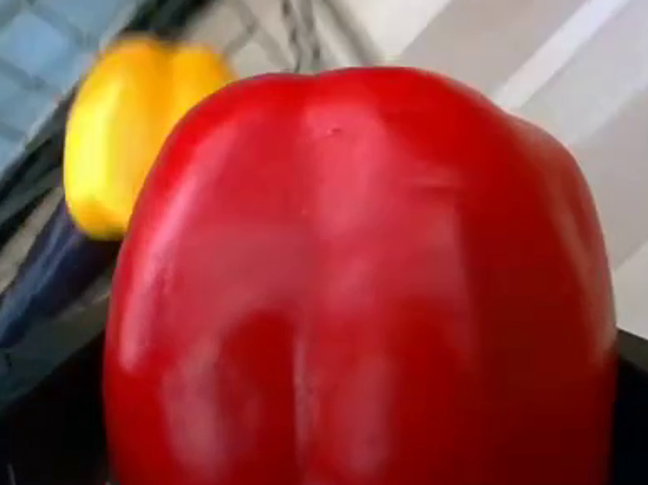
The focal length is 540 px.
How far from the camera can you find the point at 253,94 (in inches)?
2.92

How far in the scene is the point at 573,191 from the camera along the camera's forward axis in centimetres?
7.7

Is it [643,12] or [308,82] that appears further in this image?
[643,12]

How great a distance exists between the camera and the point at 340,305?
0.064 meters

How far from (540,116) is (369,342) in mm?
237

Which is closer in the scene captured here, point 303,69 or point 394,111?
point 394,111

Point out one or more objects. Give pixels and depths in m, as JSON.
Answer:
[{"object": "red bell pepper", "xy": [359, 288], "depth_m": 0.064}, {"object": "yellow pepper", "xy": [124, 131], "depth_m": 0.189}]

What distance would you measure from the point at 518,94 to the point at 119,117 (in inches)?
7.34

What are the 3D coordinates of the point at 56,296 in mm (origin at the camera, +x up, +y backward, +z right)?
(-29, -271, -140)

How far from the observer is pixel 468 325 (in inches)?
2.50

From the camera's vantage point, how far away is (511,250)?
0.219 feet

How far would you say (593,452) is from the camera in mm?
73

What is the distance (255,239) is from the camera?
67 mm

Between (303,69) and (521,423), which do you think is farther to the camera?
(303,69)

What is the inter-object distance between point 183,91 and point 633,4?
21.2cm

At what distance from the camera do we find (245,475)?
0.064 meters

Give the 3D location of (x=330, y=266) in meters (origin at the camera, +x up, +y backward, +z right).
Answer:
(-0.003, -0.065, 0.001)
